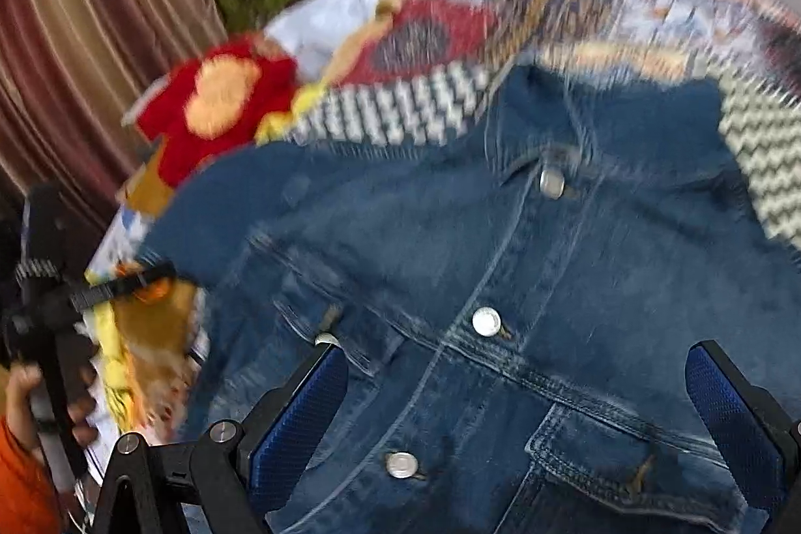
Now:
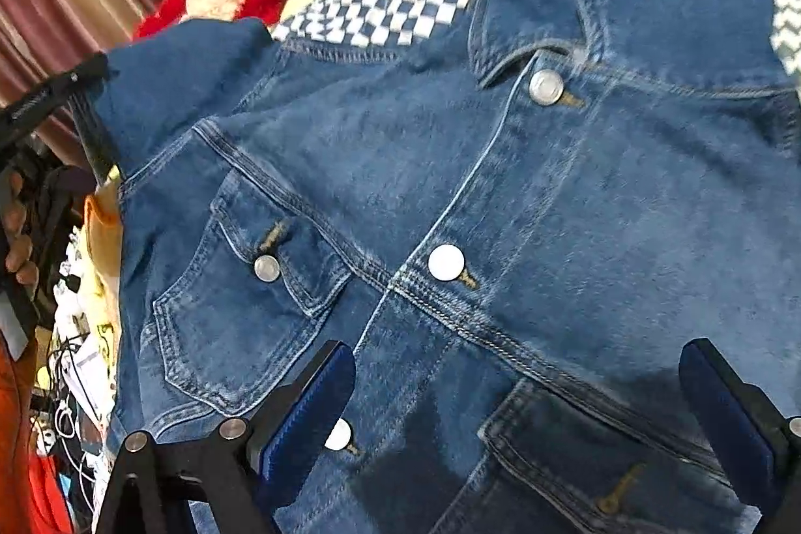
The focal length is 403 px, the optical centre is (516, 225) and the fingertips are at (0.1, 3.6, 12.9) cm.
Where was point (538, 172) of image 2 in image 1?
[551, 248]
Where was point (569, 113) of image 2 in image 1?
[571, 202]
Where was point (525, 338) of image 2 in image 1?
[553, 373]
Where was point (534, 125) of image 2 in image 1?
[544, 213]
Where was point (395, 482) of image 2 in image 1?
[461, 496]
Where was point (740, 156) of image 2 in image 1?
[700, 222]
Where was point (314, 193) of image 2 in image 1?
[360, 278]
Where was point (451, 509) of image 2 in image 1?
[509, 511]
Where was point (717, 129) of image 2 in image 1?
[681, 203]
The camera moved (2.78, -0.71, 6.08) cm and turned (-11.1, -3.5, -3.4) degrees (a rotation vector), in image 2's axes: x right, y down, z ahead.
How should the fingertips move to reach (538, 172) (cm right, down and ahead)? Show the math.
Match in image 1: (551, 248)
Lens distortion: small
Corrected for the turn = (551, 248) rotated by (11.1, 3.5, 3.4) degrees = (577, 172)
Disparity in x = 577 − 538 = 39 px
Pixels from centre = 577 − 516 = 61 px
Depth = (focal length × move right − pixels from centre × move ahead) / disparity = (403 × 2.78 − 61 × 6.08) / 39 = (1120.34 − 370.88) / 39 = 749.46 / 39 = 19.2 cm
Right of the camera = (x − centre x) × depth / focal length = (538 − 516) × 19.2 / 403 = 1.0 cm
Down from the camera = (y − centre y) × depth / focal length = (172 − 225) × 19.2 / 403 = -2.5 cm
From the fingertips = (right, down, depth) − fingertips = (1.0, -2.5, 19.2) − (0.1, 3.6, 12.9) = (0.9, -6.1, 6.3) cm
Would closing now pinch that exact spot? no
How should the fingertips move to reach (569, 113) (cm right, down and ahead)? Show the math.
Match in image 1: (571, 202)
Lens distortion: small
Corrected for the turn = (571, 202) rotated by (11.1, 3.5, 3.4) degrees = (602, 125)
Disparity in x = 602 − 569 = 33 px
Pixels from centre = 602 − 516 = 86 px
Depth = (focal length × move right − pixels from centre × move ahead) / disparity = (403 × 2.78 − 86 × 6.08) / 33 = (1120.34 − 522.88) / 33 = 597.46 / 33 = 18.1 cm
Right of the camera ≈ 2.5 cm
Down from the camera ≈ -5.2 cm
From the fingertips = (right, down, depth) − fingertips = (2.5, -5.2, 18.1) − (0.1, 3.6, 12.9) = (2.4, -8.8, 5.2) cm
Would closing now pinch that exact spot? no
